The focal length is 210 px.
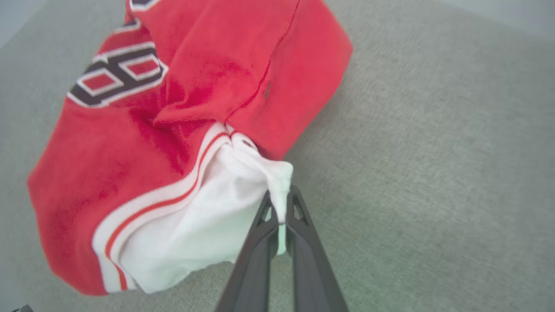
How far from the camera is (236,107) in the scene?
102mm

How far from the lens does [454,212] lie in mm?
133

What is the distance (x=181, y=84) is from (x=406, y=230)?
0.158 m

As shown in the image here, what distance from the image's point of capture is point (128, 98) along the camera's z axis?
120 mm

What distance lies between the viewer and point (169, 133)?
12.1 cm

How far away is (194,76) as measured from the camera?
0.106 meters

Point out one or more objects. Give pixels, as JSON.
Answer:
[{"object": "white sleeve", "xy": [208, 225]}]

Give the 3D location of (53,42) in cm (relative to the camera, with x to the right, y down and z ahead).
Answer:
(-31.2, -15.8, 28.2)

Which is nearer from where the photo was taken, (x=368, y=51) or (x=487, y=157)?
(x=487, y=157)

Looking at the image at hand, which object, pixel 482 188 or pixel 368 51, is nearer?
pixel 482 188

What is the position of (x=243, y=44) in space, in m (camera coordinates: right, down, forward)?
(-0.016, -0.054, 0.104)

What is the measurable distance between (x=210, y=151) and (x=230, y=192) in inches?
0.90

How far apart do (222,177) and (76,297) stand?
192mm

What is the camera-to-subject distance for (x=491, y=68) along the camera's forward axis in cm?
17.0

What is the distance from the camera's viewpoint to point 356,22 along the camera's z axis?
0.205 meters

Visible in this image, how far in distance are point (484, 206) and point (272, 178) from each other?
0.471 feet

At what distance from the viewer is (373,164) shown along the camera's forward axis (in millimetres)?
151

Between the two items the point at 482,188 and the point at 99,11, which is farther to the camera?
the point at 99,11
